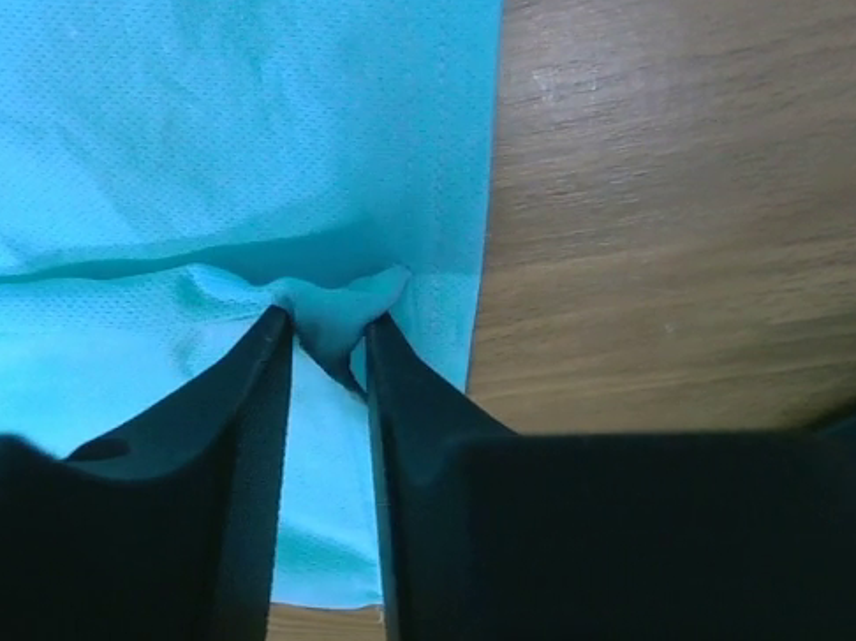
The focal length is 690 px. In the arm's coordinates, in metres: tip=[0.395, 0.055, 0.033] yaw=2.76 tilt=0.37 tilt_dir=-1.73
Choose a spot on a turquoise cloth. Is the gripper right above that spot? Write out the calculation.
Turquoise cloth: at (140, 66)
Spot straight below the gripper: (329, 299)
Error right in the image ≈ -0.038 m
Error up in the image ≈ 0.051 m
Image right, in the arm's axes = (cos(yaw), sin(yaw)) = (cos(2.76), sin(2.76)) = (-0.928, 0.372)
Image up, in the arm's axes = (-sin(yaw), cos(yaw)) = (-0.372, -0.928)
Move = error right × image right + error up × image up = -0.038 × (-0.928, 0.372) + 0.051 × (-0.372, -0.928) = (0.016, -0.061) m
Target = tip + move = (0.395, 0.055) + (0.016, -0.061) = (0.411, -0.006) m
Length of the move = √(0.016² + (-0.061)²) = 0.063 m
Lined up (within 0.02 m)? 0.063 ≥ 0.02, so no
